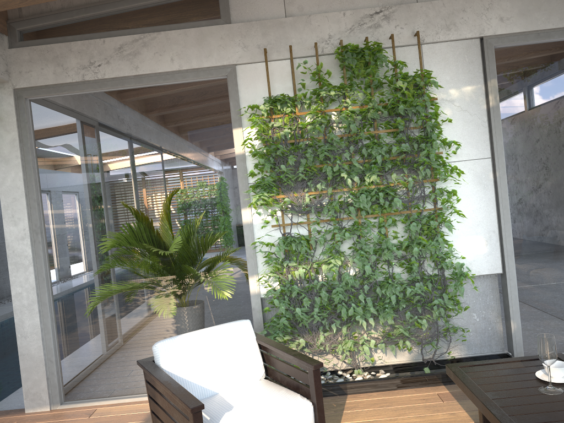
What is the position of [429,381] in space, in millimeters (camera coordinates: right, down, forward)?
(1116, 1286, 3685)

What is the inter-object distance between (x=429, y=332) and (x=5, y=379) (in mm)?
4472

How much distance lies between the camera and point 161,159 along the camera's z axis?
4.01 meters

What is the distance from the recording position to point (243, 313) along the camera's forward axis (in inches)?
159

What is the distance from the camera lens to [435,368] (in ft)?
12.7

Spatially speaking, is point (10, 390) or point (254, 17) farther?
point (10, 390)

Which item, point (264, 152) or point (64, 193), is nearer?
point (264, 152)

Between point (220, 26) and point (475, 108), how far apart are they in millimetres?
2162

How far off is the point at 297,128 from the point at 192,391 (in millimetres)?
2062

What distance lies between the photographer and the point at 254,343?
10.4 ft

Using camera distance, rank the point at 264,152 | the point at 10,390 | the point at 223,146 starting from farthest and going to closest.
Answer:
the point at 10,390
the point at 223,146
the point at 264,152

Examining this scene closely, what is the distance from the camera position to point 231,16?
3958 millimetres

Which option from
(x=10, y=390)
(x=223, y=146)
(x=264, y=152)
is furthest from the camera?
(x=10, y=390)

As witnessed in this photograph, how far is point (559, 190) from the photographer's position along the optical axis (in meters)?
3.96

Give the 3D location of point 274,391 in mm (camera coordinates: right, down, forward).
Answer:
(-47, 1053, 2852)

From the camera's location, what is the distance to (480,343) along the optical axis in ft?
13.3

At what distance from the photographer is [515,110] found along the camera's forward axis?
396cm

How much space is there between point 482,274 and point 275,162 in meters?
1.92

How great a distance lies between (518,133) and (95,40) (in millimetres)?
3501

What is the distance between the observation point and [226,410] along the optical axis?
2658 millimetres

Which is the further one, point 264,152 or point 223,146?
point 223,146

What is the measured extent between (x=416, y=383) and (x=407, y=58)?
255 cm

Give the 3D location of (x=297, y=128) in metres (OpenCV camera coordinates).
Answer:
(0.12, -0.65, 3.82)
